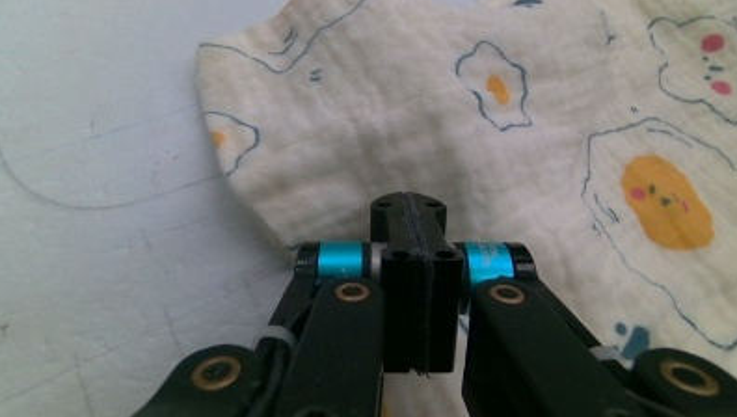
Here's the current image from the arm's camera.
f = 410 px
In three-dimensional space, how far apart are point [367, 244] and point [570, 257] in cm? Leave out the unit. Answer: 6.9
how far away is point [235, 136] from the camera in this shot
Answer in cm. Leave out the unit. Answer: 11.1
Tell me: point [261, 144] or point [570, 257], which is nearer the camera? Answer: point [261, 144]
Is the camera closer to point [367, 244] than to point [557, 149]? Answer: Yes.
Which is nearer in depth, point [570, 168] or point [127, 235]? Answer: point [127, 235]
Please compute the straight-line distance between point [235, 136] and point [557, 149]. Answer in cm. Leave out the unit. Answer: 10.4
